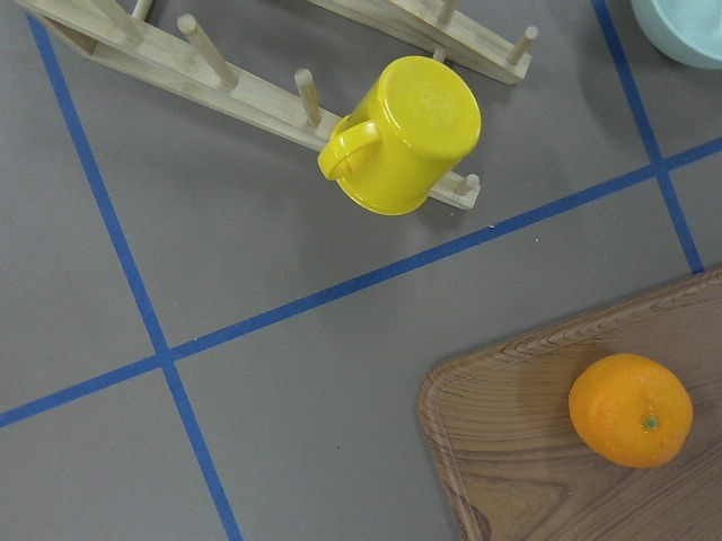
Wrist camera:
Compute the norm of the vector from the orange at (631, 410) to the point at (666, 457). Report lengths in centimeters. Number only.
Answer:
3.7
Which sits further from the lens, the orange at (631, 410) or the point at (328, 494)?
Answer:
point at (328, 494)
Could you tell me how far apart the point at (231, 266) and the point at (579, 87) really are, in centimeters? Number only.
Answer:
29.4
distance camera the point at (44, 180)
Report lengths in centimeters. Number only.
Answer:
38.7
